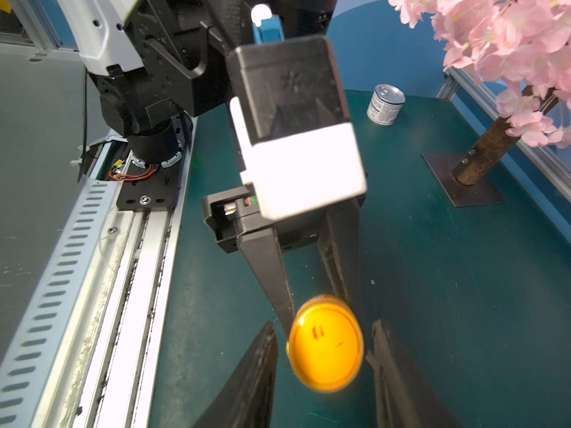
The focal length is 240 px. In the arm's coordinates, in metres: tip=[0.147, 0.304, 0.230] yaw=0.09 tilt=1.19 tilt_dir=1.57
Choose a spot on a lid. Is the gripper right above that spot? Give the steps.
Lid: pixel (324, 343)
Going straight down, the gripper lands at: (318, 342)
Offset right in the image ≈ 0.003 m
Offset up in the image ≈ 0.001 m
Image right, in the arm's axes = (cos(yaw), sin(yaw)) = (cos(0.09), sin(0.09)) = (0.996, 0.090)
Image up, in the arm's axes = (-sin(yaw), cos(yaw)) = (-0.090, 0.996)
Move = offset right × image right + offset up × image up = 0.003 × (0.996, 0.090) + 0.001 × (-0.090, 0.996) = (0.003, 0.001) m
Goal = tip + move = (0.147, 0.304) + (0.003, 0.001) = (0.150, 0.305) m
Length of the move = √(0.003² + 0.001²) = 0.003 m
Lined up (within 0.02 m)? 0.003 < 0.02, so yes
